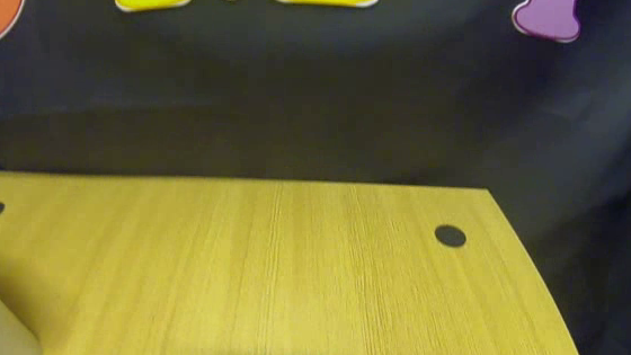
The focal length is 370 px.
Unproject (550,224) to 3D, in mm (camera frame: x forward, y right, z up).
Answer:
(729, 571, -114)

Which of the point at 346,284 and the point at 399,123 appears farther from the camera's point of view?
the point at 399,123

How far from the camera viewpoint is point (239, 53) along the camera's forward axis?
455 millimetres

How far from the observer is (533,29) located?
1.458ft

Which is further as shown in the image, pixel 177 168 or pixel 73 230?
pixel 177 168

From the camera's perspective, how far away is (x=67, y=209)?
1.633 ft

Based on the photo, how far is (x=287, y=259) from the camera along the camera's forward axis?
1.542ft

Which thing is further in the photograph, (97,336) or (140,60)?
(140,60)

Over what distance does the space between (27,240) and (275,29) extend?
515mm

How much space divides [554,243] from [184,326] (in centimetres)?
89.2

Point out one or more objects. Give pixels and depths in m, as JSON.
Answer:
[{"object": "bench", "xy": [284, 285], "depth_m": 0.430}]

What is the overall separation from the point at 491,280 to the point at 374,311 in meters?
0.200

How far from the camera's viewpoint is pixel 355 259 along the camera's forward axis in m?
0.485

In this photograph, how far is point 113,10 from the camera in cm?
38.7

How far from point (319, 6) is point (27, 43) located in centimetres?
44.1

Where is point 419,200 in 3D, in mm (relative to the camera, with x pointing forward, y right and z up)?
(628, 189, -44)

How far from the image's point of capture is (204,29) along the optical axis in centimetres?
42.7

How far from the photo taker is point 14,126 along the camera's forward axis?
466mm
